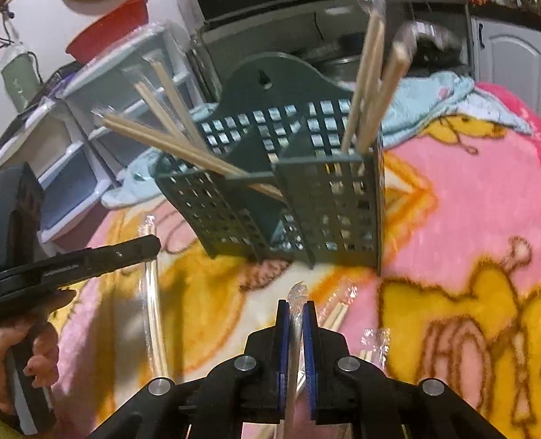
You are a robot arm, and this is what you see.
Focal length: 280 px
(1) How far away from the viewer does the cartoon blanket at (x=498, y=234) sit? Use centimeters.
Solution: approximately 17.8 centimeters
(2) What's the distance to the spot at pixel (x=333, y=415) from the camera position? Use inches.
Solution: approximately 2.3 inches
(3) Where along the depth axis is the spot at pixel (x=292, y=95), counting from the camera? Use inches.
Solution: approximately 7.9 inches
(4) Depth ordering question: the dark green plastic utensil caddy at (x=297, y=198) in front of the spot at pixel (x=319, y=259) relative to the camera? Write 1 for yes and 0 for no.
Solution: 1
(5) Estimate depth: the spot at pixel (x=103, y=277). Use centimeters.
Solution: approximately 33.1 centimeters
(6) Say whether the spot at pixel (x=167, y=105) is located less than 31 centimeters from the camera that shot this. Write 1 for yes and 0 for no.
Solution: 1
